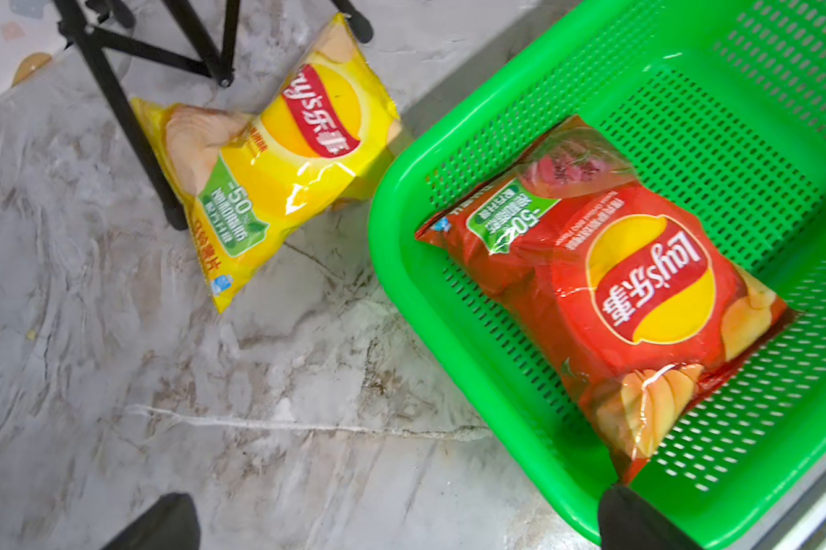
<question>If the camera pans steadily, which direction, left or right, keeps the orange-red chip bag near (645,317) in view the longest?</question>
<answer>right</answer>
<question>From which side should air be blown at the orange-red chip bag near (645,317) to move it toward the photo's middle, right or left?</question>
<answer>right</answer>
